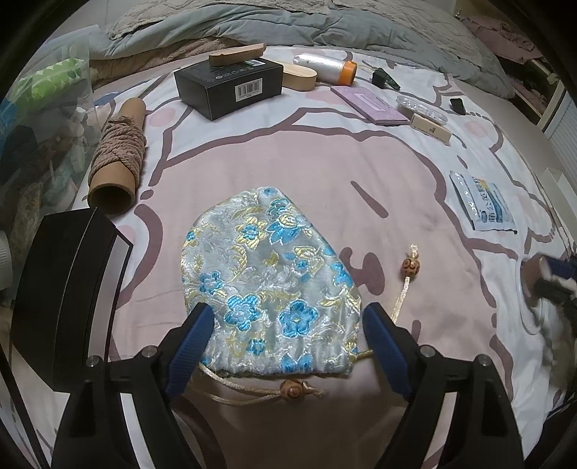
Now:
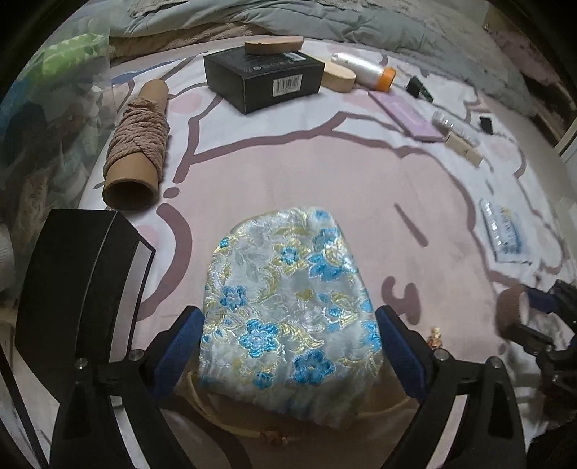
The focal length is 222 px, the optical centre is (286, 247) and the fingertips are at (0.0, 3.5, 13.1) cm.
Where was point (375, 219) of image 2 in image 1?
[332, 196]
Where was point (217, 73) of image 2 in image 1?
[187, 86]
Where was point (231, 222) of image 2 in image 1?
[195, 215]
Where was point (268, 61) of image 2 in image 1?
[230, 70]
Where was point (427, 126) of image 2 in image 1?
[391, 111]
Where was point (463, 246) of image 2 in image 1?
[433, 217]
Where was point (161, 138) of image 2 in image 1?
[137, 149]
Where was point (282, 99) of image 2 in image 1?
[246, 103]
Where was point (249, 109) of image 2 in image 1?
[215, 116]
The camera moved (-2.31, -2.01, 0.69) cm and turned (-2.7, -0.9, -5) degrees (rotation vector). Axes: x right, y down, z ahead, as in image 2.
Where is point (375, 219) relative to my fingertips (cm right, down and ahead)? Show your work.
In image 1: (332, 196)
Lens distortion: too large to triangulate
Depth by eye ~ 14.1 cm
Right of the camera ~ 6.1 cm
Down from the camera ~ -1.9 cm
From the fingertips = (right, down, depth) - fingertips = (6.1, -1.9, 14.1) - (0.0, 3.5, 13.1) = (6.1, -5.4, 1.0) cm
Between the fingers? no
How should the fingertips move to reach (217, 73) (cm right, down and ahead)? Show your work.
In image 1: (187, 86)
Lens distortion: too large to triangulate
Depth by eye ~ 17.5 cm
Right of the camera ~ -7.3 cm
Down from the camera ~ -18.6 cm
From the fingertips = (right, down, depth) - fingertips = (-7.3, -18.6, 17.5) - (0.0, 3.5, 13.1) = (-7.3, -22.1, 4.4) cm
Between the fingers? no
